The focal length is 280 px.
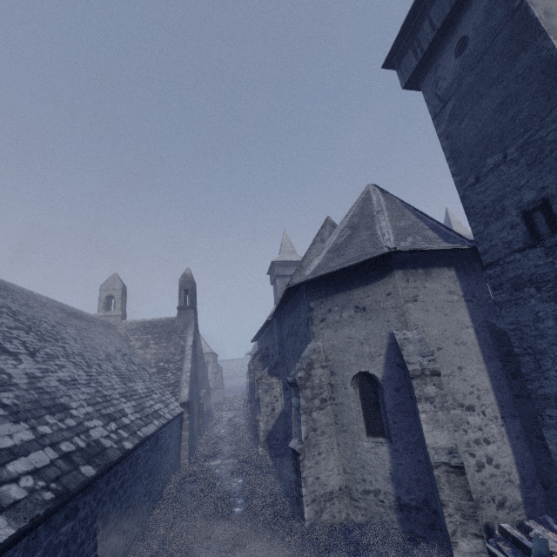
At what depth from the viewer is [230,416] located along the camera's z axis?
95.9 ft

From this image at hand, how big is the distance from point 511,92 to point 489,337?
6397mm

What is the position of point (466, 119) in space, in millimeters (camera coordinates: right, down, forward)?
(5513, -4647, 8148)

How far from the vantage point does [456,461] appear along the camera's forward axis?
5.79 meters

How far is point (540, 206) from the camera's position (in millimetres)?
6367

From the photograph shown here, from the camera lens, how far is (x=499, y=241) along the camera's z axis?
738cm

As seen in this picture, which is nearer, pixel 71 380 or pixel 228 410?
pixel 71 380

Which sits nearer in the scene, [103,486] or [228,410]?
[103,486]

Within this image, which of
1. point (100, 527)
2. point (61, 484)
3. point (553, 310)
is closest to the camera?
point (61, 484)

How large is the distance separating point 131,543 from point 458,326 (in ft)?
35.1

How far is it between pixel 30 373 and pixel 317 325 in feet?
26.5

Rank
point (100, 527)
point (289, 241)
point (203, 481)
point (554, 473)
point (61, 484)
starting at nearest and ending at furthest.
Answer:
point (61, 484) → point (100, 527) → point (554, 473) → point (203, 481) → point (289, 241)

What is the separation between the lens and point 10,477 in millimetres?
4020

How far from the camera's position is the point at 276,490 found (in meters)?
9.87

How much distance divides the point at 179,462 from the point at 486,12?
66.3ft

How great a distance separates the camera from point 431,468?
20.5 feet

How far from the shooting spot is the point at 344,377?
884 cm

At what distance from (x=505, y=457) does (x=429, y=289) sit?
4554 millimetres

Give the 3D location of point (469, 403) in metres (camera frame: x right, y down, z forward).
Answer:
(5.05, 3.30, 7.36)

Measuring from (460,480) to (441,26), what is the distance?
12.2 metres

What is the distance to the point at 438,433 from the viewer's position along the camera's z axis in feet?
20.3

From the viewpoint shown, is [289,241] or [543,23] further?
[289,241]

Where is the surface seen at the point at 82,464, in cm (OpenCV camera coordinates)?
(-376, 356, 533)
